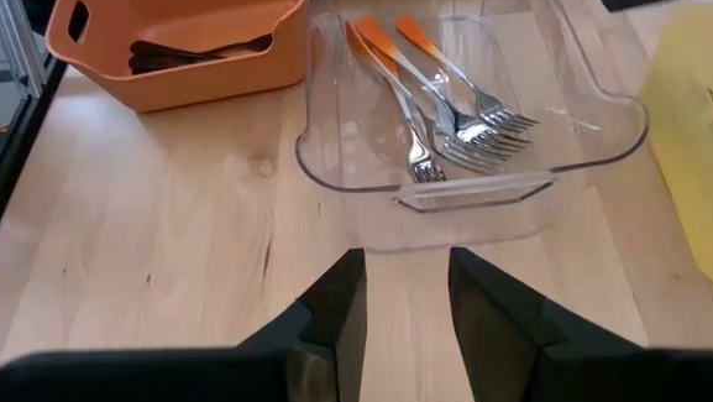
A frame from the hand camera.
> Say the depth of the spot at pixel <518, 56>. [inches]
13.8 inches.
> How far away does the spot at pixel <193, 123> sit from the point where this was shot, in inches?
14.1 inches.
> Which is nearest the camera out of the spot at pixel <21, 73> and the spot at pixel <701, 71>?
The spot at pixel <701, 71>.
